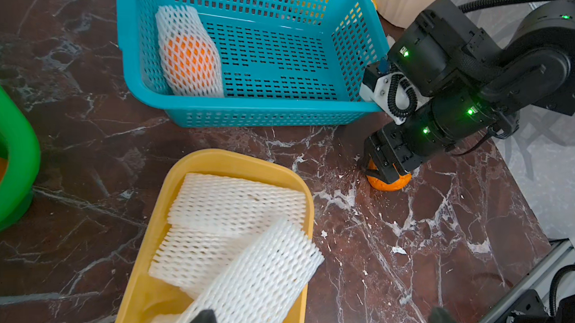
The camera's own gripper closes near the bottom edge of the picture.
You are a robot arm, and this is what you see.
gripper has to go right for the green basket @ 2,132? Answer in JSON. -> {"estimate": false}
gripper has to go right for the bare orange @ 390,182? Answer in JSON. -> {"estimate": true}
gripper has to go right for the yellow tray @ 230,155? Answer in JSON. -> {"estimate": false}
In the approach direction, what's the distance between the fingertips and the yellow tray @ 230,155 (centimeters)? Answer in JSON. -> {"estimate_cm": 21.9}
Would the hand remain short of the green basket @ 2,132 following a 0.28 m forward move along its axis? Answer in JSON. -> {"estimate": false}
